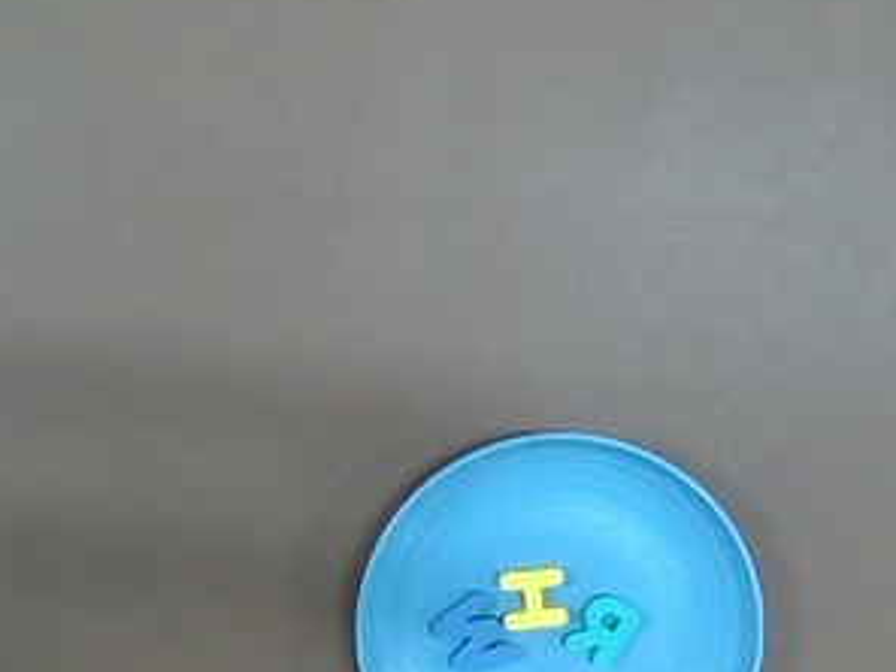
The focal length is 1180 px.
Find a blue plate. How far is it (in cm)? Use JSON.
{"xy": [558, 622], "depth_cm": 57.6}
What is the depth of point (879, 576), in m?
0.588
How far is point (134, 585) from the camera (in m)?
0.580
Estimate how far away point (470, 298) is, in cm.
56.0
